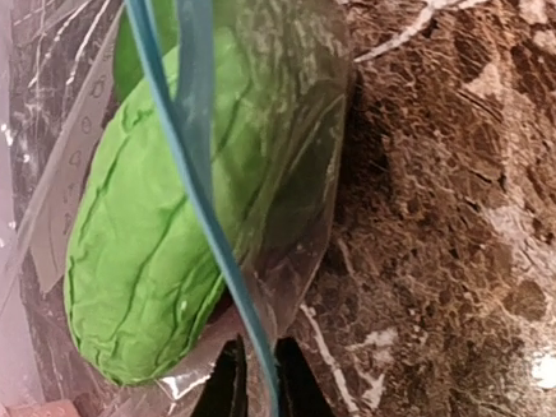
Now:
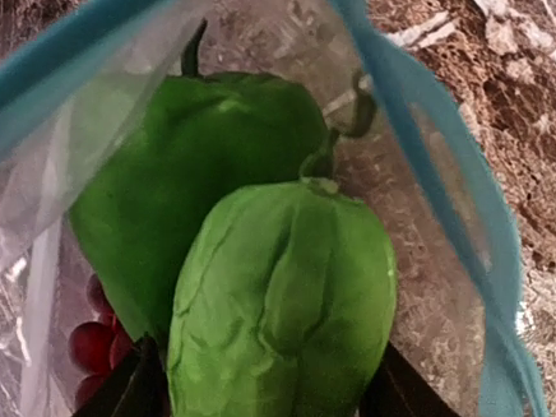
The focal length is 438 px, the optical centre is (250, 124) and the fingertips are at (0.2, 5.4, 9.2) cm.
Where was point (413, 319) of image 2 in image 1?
[412, 263]
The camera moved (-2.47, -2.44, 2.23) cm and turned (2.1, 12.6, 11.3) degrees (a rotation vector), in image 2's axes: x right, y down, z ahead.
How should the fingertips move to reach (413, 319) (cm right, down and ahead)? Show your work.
In image 1: (412, 263)
Lens distortion: large, but it has little effect on this depth
Without the rotation = (412, 263) rotated by (-2.1, -12.6, -11.3) degrees = (335, 248)
Parallax in x = 335 - 413 = -78 px
Pixels from centre = 335 - 250 = 85 px
Depth = (focal length * move right - pixels from centre * move ahead) / parallax = (438 * (-2.47) - 85 * 2.23) / (-78) = (-1081.86 - 189.55) / (-78) = -1271.41 / (-78) = 16.3 cm
Right of the camera: about 6.9 cm
Down from the camera: about 8.2 cm
From the fingertips = (right, down, depth) - fingertips = (6.9, 8.2, 16.3) - (0.2, 5.4, 9.2) = (6.7, 2.8, 7.1) cm
Would the fingertips close on that exact spot? no
